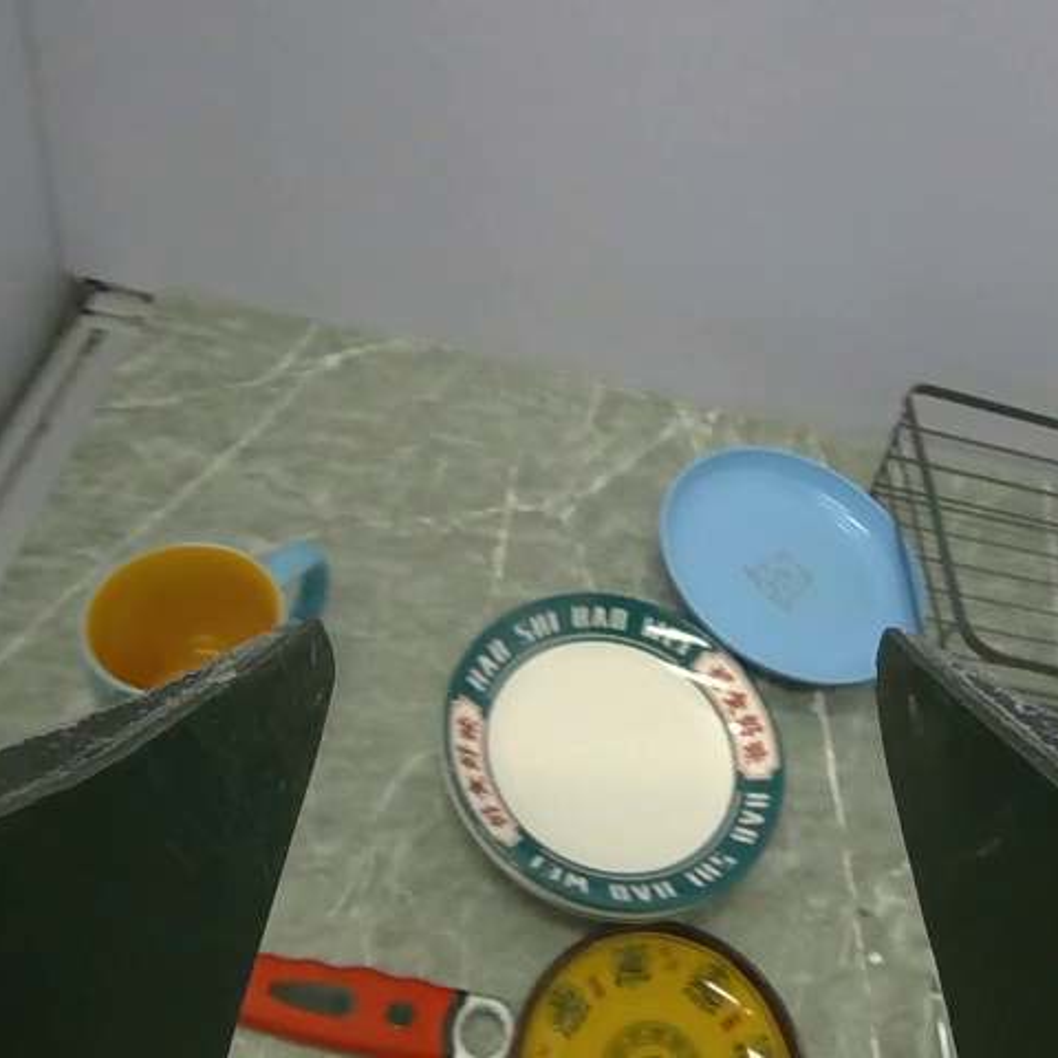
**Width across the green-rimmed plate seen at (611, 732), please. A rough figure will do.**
19 cm

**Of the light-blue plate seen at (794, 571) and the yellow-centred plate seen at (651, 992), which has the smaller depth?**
the yellow-centred plate

